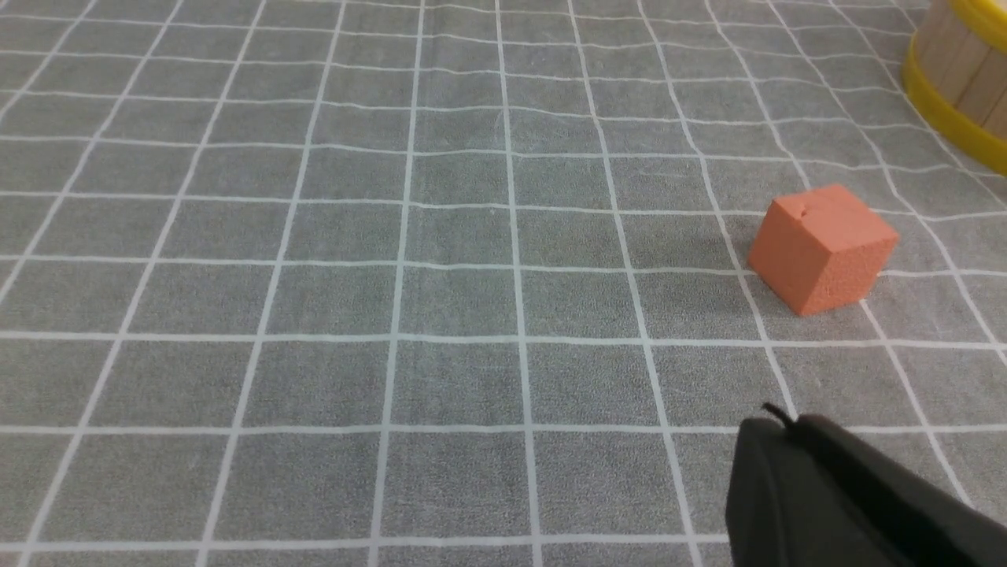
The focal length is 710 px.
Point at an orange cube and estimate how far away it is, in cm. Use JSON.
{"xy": [822, 247], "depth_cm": 26.6}
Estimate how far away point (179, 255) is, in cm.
28.1
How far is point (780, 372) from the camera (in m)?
0.268
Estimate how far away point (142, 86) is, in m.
0.362
